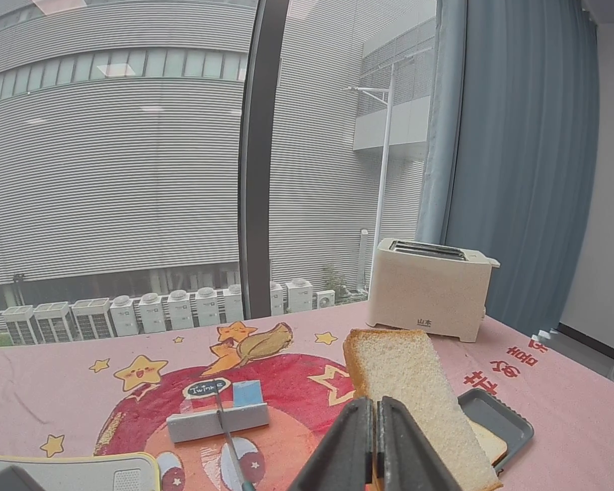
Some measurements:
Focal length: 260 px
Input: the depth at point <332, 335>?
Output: Somewhere near 48.3 cm.
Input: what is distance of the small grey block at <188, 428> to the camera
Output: Close to 25.3 cm.
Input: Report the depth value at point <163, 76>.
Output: I'd say 63.6 cm.
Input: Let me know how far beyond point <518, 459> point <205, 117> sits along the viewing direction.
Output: Close to 51.7 cm.
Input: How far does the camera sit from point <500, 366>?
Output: About 35.3 cm from the camera.
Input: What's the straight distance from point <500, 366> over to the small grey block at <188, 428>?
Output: Best guess: 48.2 cm.
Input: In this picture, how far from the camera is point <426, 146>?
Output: It's roughly 86.8 cm from the lens.
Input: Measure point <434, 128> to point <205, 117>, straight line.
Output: Somewhere around 71.7 cm.
